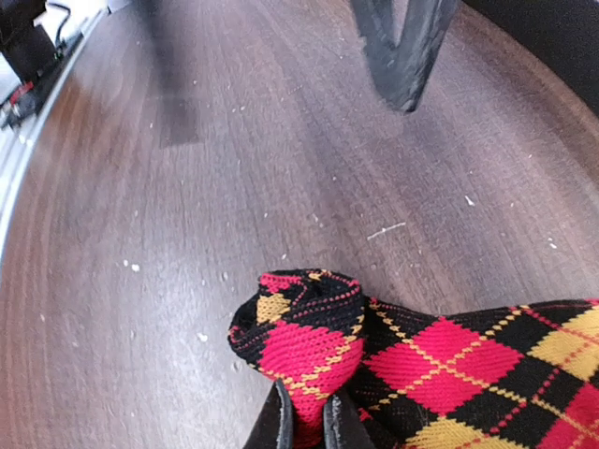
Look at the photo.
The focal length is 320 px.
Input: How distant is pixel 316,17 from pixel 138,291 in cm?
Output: about 25.6 cm
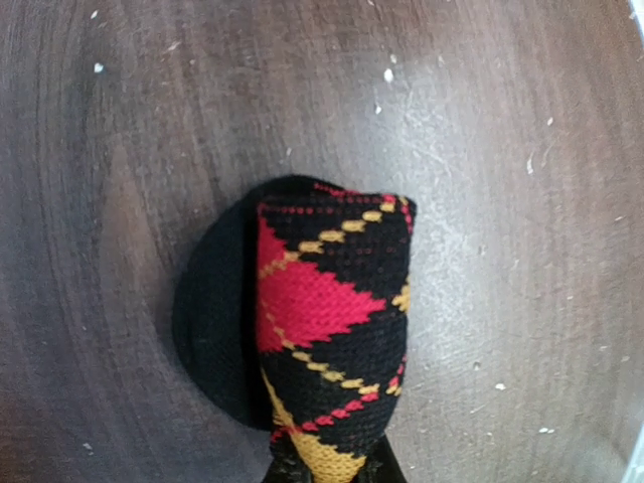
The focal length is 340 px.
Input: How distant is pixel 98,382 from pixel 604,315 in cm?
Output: about 21.5 cm
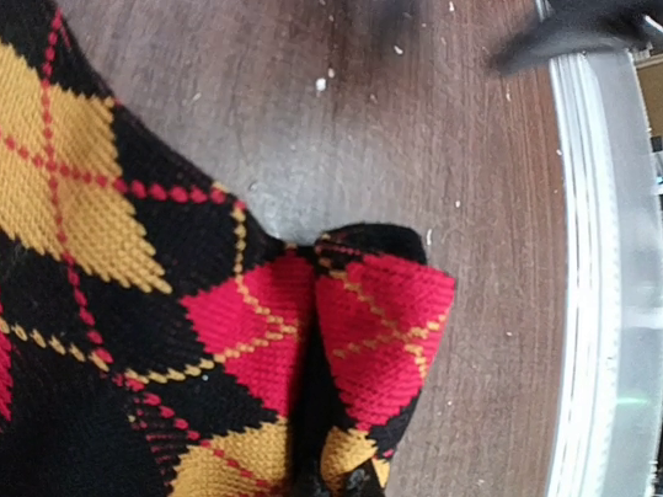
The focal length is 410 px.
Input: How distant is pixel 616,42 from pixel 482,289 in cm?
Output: about 10.5 cm
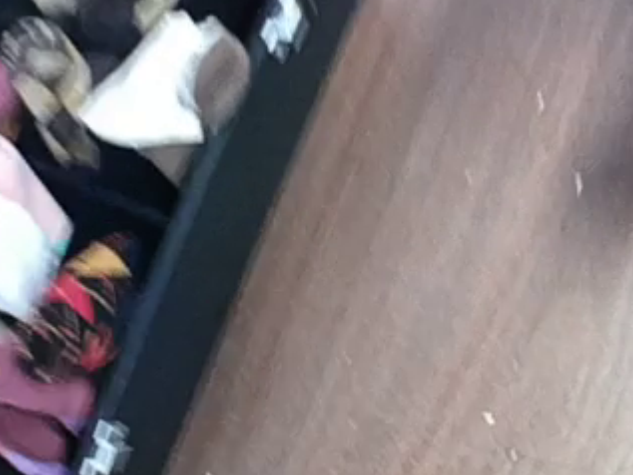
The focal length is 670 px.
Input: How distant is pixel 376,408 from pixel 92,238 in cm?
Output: about 17.9 cm
